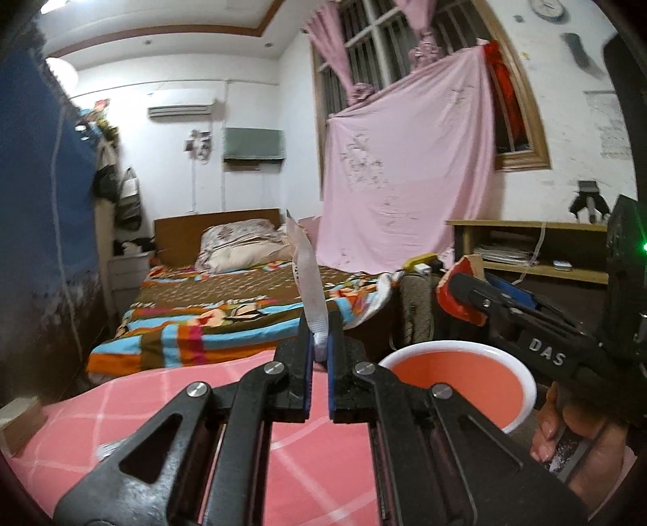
Input: 0.6 meters — is the orange bin at pixel x=457, y=374 closer than that to the camera? Write 1 for yes and 0 for no.
Output: 1
Input: Which of the pink cloth at pixel x=142, y=409 and pixel x=248, y=93 is at the greater distance from the camera?
Output: Comparing how far the pink cloth at pixel x=142, y=409 and pixel x=248, y=93 are from the camera, the farther is pixel x=248, y=93.
Input: How do the wall air conditioner at pixel x=181, y=111 and the pink sheet at pixel x=409, y=178 compare, which is closer to the camera?
Output: Looking at the wall air conditioner at pixel x=181, y=111 and the pink sheet at pixel x=409, y=178, what sits nearer the lens is the pink sheet.
Input: The orange bin at pixel x=457, y=374 to the wall air conditioner at pixel x=181, y=111, how far? Measure in meters.
Output: The straight-line distance between the orange bin at pixel x=457, y=374 and the wall air conditioner at pixel x=181, y=111 is 3.095 meters.
